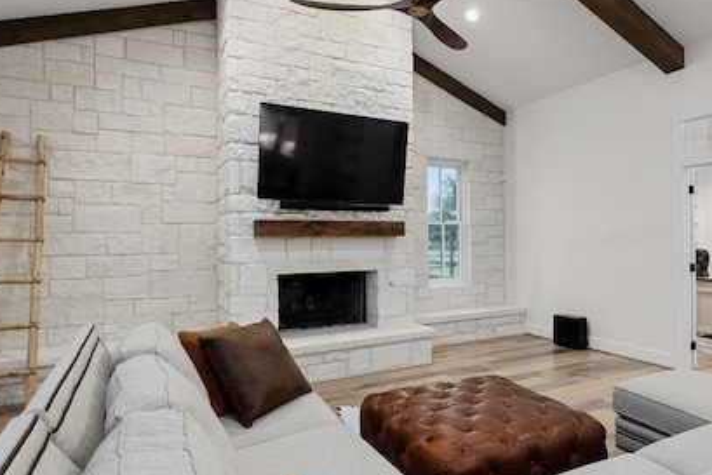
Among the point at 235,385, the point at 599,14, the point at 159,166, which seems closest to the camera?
the point at 235,385

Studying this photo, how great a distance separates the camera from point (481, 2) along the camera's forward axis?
187 inches

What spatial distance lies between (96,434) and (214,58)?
4228mm

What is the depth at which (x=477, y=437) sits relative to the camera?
6.69 ft

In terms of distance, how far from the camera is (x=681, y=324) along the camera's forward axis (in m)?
4.30

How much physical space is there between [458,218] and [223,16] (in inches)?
132

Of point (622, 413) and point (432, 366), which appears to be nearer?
point (622, 413)

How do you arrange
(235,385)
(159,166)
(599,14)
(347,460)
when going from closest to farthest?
(347,460) < (235,385) < (599,14) < (159,166)

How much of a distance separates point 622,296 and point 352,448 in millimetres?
3947

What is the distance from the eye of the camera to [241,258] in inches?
177

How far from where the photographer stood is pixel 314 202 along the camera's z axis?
467cm

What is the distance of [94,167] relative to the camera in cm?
466

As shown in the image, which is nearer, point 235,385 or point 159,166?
point 235,385

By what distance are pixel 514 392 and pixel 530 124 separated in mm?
4330

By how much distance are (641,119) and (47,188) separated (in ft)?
16.9

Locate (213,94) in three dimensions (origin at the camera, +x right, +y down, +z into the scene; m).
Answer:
(-1.27, -1.29, 5.03)

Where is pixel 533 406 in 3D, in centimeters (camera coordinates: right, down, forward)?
(83, 79, 236)

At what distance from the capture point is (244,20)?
4514 millimetres

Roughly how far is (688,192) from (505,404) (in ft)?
10.3

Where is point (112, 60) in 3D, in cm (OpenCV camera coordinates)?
(-199, -147, 471)

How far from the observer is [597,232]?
5.20 m

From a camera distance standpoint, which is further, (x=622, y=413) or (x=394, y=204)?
(x=394, y=204)

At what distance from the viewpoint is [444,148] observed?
617 centimetres
